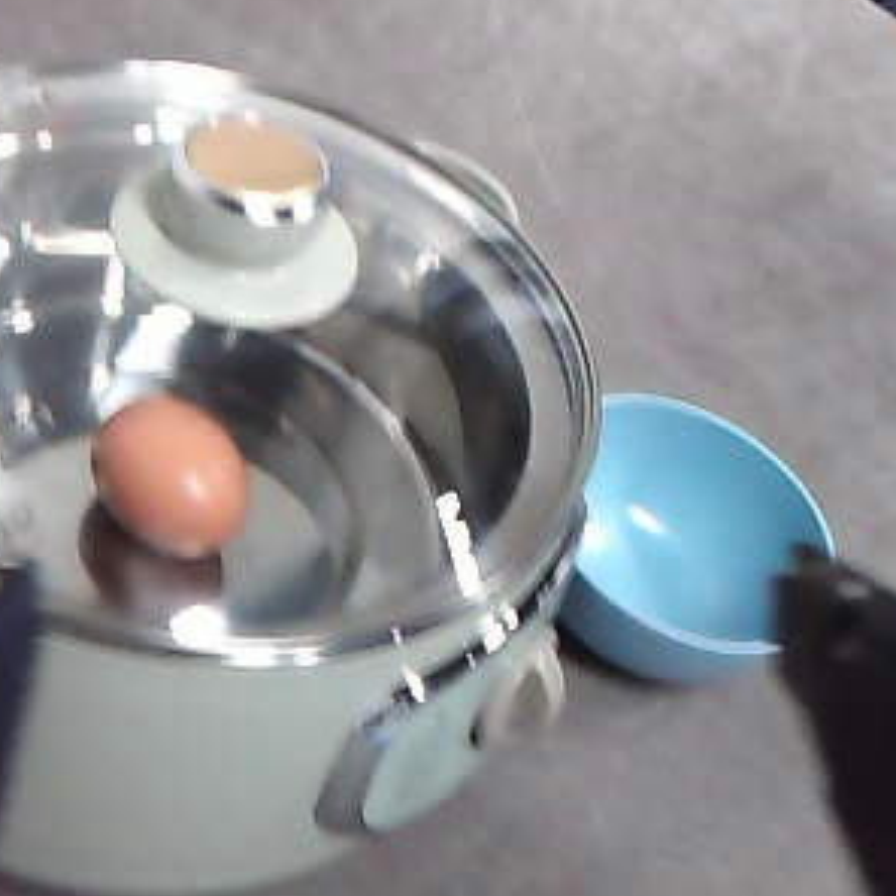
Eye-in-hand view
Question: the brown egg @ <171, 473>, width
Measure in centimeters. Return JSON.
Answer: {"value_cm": 5.4}

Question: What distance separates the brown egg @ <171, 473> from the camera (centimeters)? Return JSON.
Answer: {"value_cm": 42.4}

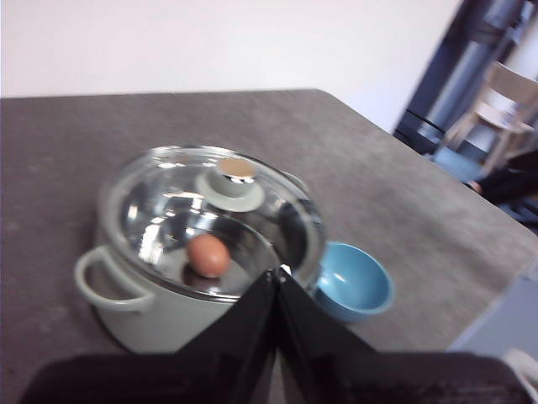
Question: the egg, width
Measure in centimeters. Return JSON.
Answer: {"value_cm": 5.3}

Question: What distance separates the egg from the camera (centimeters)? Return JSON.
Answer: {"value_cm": 42.4}

